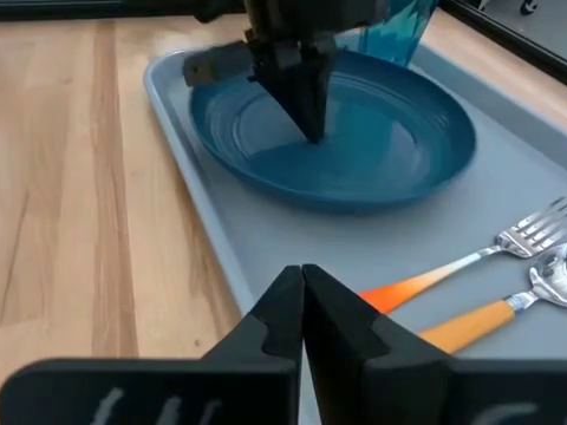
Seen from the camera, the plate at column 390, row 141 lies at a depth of 13.9 inches.
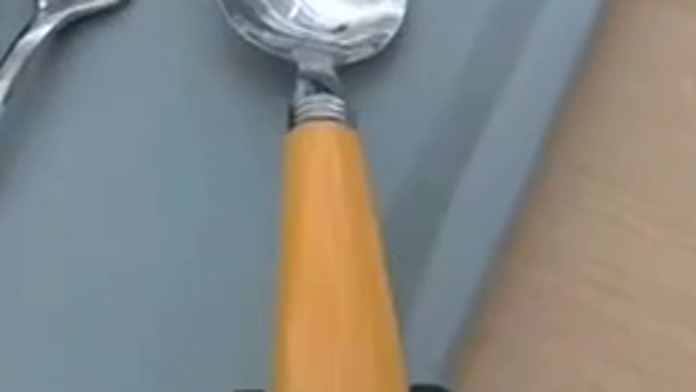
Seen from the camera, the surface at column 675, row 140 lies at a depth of 6.8 inches.
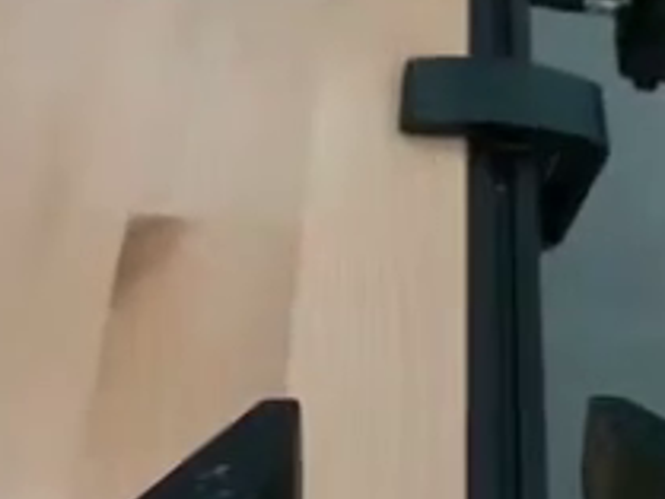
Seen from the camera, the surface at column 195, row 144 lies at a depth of 11.6 inches.
